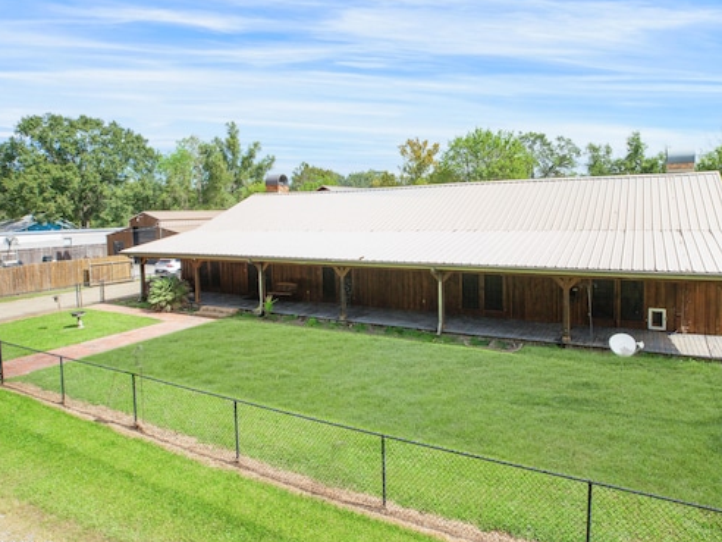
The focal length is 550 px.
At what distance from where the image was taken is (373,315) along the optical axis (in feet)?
61.5

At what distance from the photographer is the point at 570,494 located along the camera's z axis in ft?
23.5

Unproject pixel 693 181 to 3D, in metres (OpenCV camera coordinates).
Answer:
(10.83, -2.91, 17.35)

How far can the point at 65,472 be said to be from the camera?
856 centimetres

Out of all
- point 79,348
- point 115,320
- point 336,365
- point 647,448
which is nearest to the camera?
point 647,448

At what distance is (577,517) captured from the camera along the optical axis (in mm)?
6597

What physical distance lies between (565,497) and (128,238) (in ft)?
124

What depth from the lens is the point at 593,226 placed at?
16.4m

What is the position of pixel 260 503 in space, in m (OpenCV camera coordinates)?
(-1.30, 3.03, 7.37)

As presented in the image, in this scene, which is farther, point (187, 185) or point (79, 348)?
point (187, 185)

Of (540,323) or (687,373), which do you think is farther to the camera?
(540,323)

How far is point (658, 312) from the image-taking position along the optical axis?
15.1 metres

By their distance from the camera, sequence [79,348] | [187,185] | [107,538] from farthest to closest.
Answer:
[187,185] > [79,348] > [107,538]

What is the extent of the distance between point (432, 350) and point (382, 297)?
5774mm

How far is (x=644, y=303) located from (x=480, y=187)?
8.28m

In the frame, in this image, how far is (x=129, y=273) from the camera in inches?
1298

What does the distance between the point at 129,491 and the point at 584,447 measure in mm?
6708

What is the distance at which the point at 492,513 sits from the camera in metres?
6.80

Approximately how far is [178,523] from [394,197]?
58.6 ft

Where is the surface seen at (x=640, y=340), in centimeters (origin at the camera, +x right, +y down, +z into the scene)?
(748, 184, 1438)

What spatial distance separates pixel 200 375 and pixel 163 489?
17.6ft

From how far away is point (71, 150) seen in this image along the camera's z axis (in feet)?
201

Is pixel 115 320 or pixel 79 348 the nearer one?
pixel 79 348
